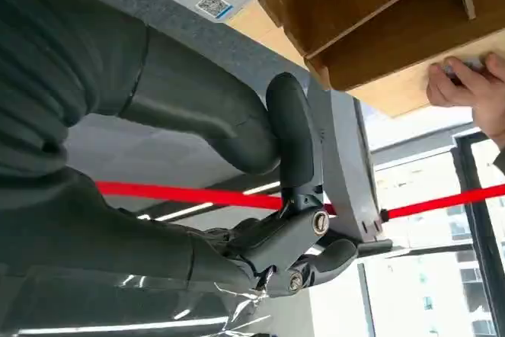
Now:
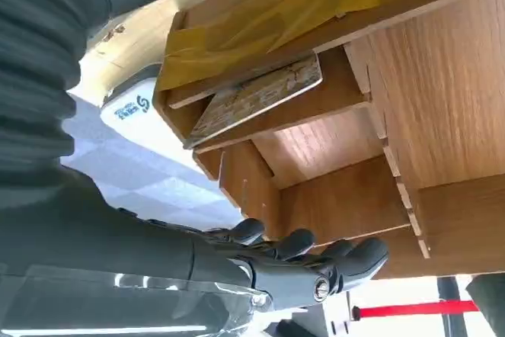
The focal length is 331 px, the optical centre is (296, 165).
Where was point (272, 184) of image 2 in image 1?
out of view
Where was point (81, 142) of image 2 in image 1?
hidden
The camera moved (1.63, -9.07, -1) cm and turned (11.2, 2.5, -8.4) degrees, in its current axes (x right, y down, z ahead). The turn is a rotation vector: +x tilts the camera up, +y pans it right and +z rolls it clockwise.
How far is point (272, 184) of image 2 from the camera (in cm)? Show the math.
In image 1: out of view, so can't triangulate
Depth by eye ≈ 25.5 cm
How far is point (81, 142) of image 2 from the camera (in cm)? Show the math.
In image 1: hidden, so can't triangulate
Depth by eye ≈ 175.2 cm
